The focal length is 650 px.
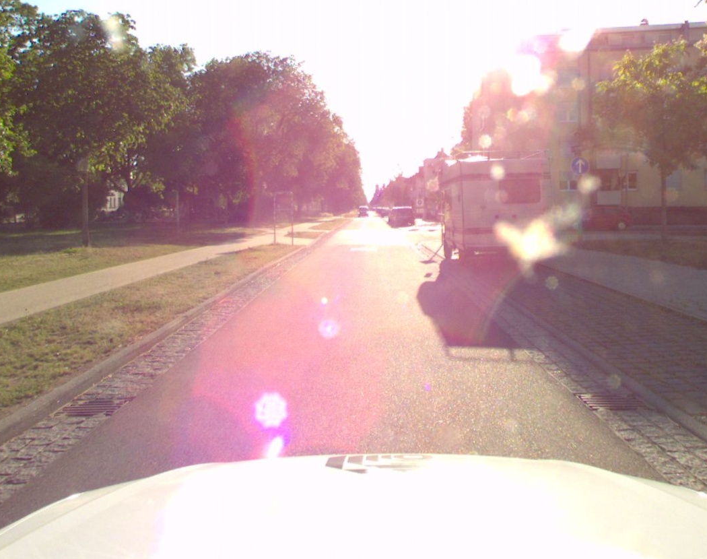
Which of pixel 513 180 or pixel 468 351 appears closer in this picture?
pixel 468 351

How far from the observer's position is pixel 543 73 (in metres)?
50.2

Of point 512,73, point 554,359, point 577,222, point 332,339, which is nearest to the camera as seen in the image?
point 554,359

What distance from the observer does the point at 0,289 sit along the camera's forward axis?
11978mm

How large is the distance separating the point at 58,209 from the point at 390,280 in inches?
1336

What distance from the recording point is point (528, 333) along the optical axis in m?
8.24

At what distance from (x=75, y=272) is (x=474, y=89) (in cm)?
5114

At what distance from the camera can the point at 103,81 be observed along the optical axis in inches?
720

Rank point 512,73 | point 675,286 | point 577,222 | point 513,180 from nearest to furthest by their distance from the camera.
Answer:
point 675,286 → point 513,180 → point 577,222 → point 512,73

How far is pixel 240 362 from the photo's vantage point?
6.94 meters

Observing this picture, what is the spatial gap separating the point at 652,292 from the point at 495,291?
2604 millimetres

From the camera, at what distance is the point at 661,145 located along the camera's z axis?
17.9 m

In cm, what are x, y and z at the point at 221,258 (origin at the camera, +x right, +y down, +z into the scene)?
(-381, -66, 1926)

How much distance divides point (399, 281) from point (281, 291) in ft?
8.52

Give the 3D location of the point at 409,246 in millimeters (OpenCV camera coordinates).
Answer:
(2311, -1328, 26174)

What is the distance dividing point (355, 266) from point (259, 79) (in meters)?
33.6

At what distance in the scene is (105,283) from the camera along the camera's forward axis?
41.6ft

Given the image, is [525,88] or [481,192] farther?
[525,88]

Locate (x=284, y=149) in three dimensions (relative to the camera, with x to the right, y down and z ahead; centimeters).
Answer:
(-483, -921, 4602)

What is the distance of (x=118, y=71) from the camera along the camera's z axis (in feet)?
63.1

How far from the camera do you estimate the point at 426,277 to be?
14.4 metres

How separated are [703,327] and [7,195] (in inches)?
1633

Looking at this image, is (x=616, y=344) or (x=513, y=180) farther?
(x=513, y=180)
